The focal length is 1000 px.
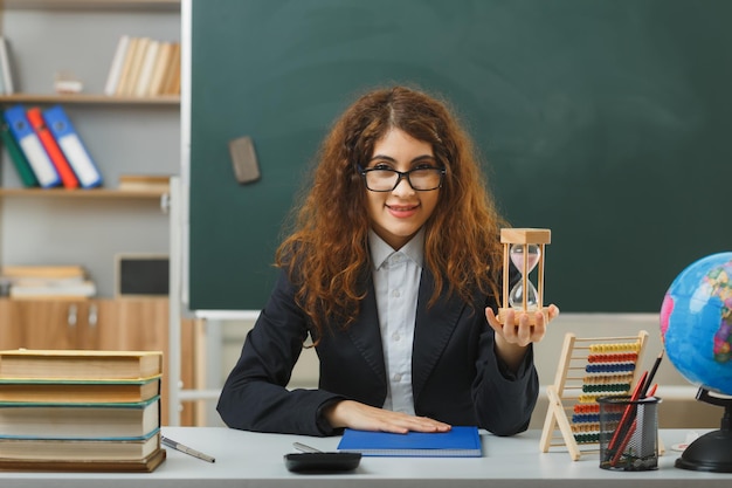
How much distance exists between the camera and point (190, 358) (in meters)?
4.19

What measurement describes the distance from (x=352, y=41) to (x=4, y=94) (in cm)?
214

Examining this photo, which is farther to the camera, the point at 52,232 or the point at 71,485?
the point at 52,232

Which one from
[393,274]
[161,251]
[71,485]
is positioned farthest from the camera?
[161,251]

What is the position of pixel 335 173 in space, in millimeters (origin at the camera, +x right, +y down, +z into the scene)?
(-74, -166, 2373)

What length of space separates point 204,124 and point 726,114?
1.81 metres

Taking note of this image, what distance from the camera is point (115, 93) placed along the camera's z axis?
480 cm

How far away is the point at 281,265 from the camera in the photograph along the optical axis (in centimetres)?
235

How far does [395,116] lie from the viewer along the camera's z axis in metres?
2.25

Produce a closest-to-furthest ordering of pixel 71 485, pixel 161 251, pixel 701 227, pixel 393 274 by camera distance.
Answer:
pixel 71 485 → pixel 393 274 → pixel 701 227 → pixel 161 251

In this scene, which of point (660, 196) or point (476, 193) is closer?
point (476, 193)

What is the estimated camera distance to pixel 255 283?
349cm

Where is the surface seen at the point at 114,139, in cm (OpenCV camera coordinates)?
(-126, -52, 502)

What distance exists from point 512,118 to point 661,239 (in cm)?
66

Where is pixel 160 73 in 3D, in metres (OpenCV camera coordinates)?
(-0.98, -0.81, 4.77)

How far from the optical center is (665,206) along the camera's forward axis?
11.3ft

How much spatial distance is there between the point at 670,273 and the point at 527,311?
1.96 meters

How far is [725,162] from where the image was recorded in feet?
11.3

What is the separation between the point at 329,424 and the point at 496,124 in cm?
183

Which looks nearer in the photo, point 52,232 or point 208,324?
point 208,324

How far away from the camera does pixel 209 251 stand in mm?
3490

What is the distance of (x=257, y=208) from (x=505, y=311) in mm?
1935

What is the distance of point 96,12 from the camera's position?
5.00 m
